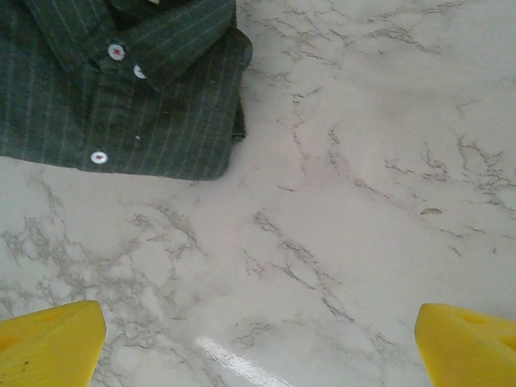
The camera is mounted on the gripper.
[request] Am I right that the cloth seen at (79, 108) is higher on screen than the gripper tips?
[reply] yes
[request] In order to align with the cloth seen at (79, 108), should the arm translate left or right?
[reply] left
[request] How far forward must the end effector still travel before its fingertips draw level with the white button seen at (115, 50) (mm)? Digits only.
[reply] 171
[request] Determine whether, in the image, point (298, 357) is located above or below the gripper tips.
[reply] below
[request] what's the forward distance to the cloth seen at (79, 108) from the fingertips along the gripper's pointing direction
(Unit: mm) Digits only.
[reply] 162
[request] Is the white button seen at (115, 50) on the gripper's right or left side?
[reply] left
